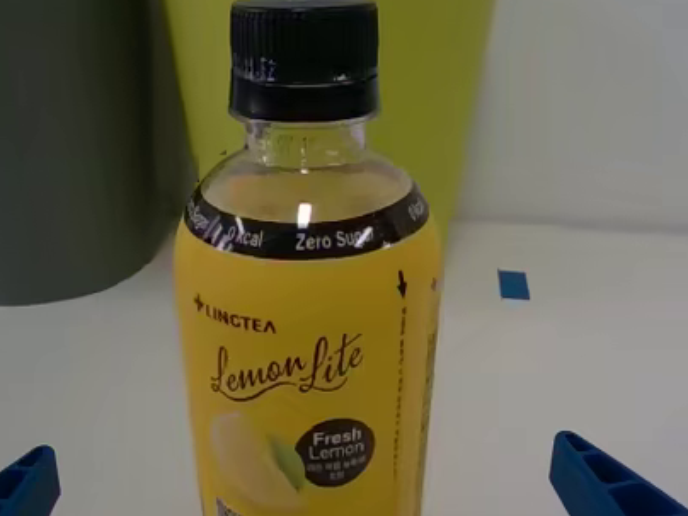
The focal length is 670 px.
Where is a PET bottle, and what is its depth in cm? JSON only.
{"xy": [309, 401], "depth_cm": 13.9}
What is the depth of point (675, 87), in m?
0.470
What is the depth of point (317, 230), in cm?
12.9
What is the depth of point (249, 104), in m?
0.130
